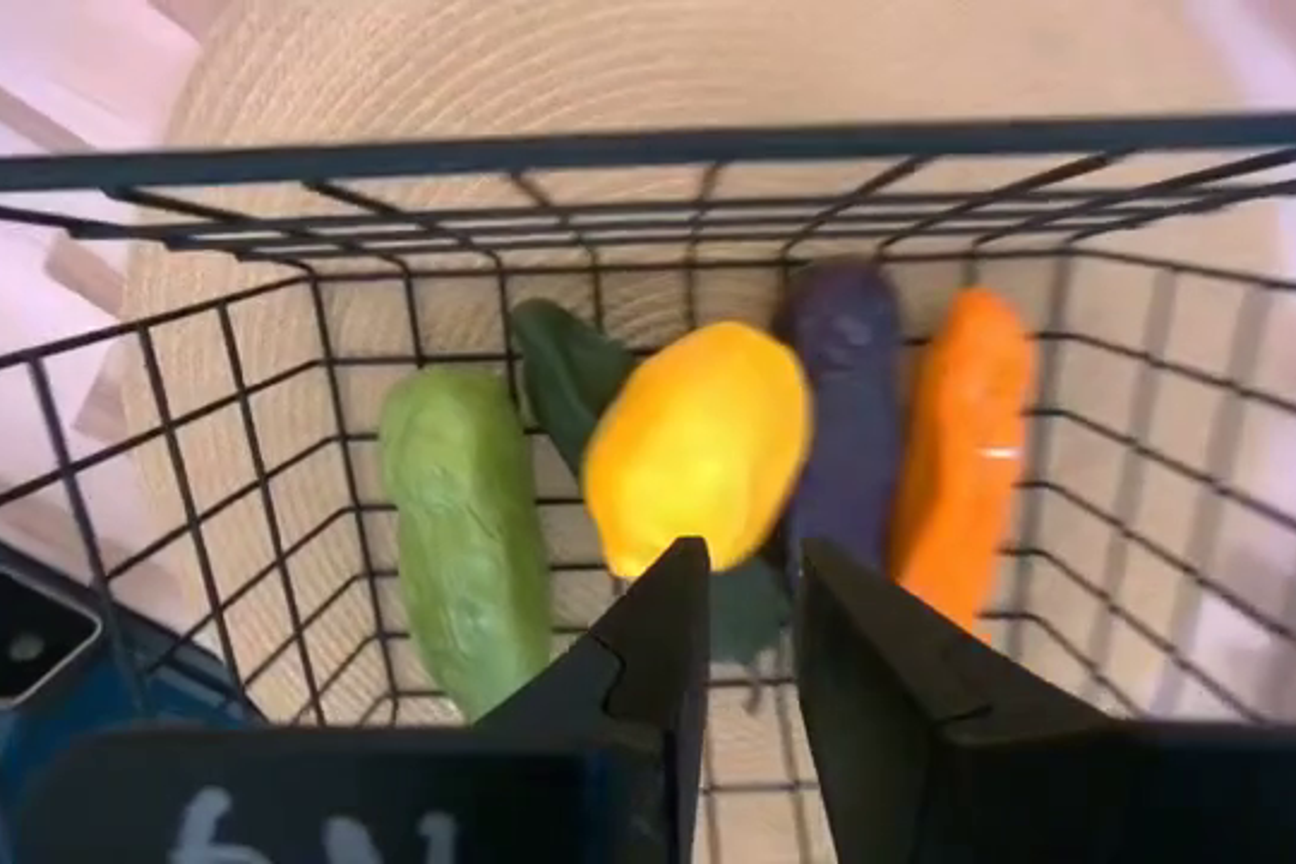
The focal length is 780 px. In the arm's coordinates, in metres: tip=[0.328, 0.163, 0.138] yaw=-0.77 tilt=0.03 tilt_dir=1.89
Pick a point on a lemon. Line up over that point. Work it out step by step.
Lemon: pixel (699, 450)
Spot straight below the gripper: (730, 397)
Error right in the image ≈ -0.007 m
Error up in the image ≈ -0.011 m
Image right, in the arm's axes = (cos(yaw), sin(yaw)) = (cos(-0.77), sin(-0.77)) = (0.718, -0.696)
Image up, in the arm's axes = (-sin(yaw), cos(yaw)) = (0.696, 0.718)
Move = error right × image right + error up × image up = -0.007 × (0.718, -0.696) + (-0.011) × (0.696, 0.718) = (-0.013, -0.003) m
New position = tip + move = (0.328, 0.163) + (-0.013, -0.003) = (0.315, 0.160) m
Length of the move = √((-0.013)² + (-0.003)²) = 0.013 m
Lined up before the move (within 0.02 m)? 0.013 < 0.02, so yes
